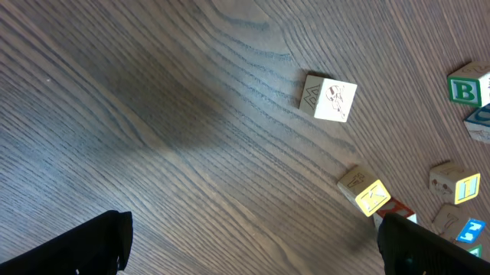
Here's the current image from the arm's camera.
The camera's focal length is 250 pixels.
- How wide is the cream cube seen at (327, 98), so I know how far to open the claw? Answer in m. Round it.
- 0.04 meters
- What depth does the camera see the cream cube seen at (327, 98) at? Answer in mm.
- 190 millimeters
